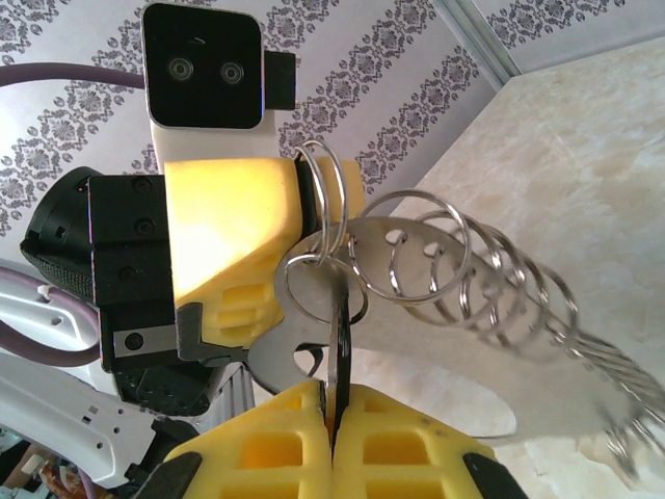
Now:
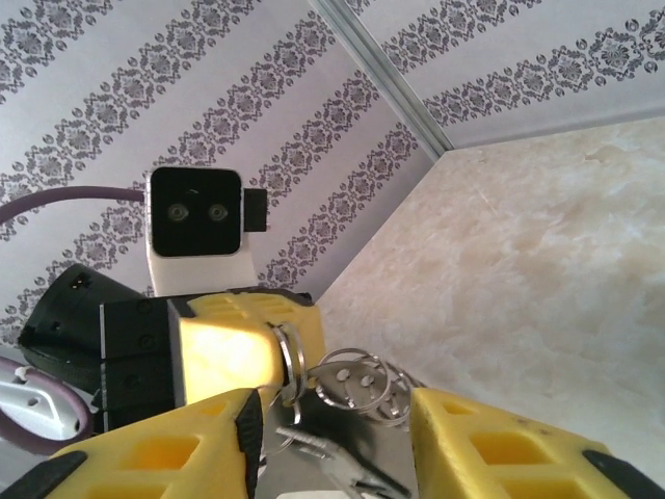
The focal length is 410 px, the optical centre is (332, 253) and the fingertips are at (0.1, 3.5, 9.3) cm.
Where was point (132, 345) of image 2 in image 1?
[127, 231]
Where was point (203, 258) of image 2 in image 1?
[215, 132]
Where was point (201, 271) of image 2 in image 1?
[212, 148]
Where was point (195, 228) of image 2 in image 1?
[204, 91]
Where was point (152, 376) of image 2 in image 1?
[152, 269]
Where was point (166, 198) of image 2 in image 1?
[165, 47]
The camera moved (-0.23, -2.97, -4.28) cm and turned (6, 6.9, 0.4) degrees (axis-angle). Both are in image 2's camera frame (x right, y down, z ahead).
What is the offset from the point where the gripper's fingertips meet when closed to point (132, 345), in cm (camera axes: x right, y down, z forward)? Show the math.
In image 1: (127, 231)
Lens distortion: small
Without the rotation = (127, 231) rotated by (-6, -6.9, -0.4) degrees = (61, 276)
Shift in x = 61 - 132 = -71 px
Pixels from centre = 61 - 332 = -271 px
Depth = (focal length * move right - pixels from centre * move ahead) / shift = (410 * (-0.23) - (-271) * (-4.28)) / (-71) = (-94.3 - 1159.88) / (-71) = -1254.18 / (-71) = 17.7 cm
Right of the camera = (x - centre x) * depth / focal length = (132 - 332) * 17.7 / 410 = -8.6 cm
Down from the camera = (y - centre y) * depth / focal length = (345 - 253) * 17.7 / 410 = 4.0 cm
From the fingertips = (right, down, depth) - fingertips = (-8.6, 4.0, 17.7) - (0.1, 3.5, 9.3) = (-8.7, 0.5, 8.4) cm
Between the fingers? no
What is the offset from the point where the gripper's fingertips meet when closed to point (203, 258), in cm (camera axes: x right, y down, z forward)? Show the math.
In image 1: (215, 132)
Lens distortion: small
Without the rotation = (215, 132) rotated by (-6, -6.9, -0.4) degrees = (162, 174)
Shift in y = 174 - 258 = -84 px
Pixels from centre = 174 - 253 = -79 px
Depth = (focal length * move down - pixels from centre * move ahead) / shift = (410 * (-2.97) - (-79) * (-4.28)) / (-84) = (-1217.7 - 338.12) / (-84) = -1555.82 / (-84) = 18.5 cm
Right of the camera = (x - centre x) * depth / focal length = (203 - 332) * 18.5 / 410 = -5.8 cm
Down from the camera = (y - centre y) * depth / focal length = (258 - 253) * 18.5 / 410 = 0.2 cm
From the fingertips = (right, down, depth) - fingertips = (-5.8, 0.2, 18.5) - (0.1, 3.5, 9.3) = (-5.9, -3.3, 9.2) cm
Between the fingers? no
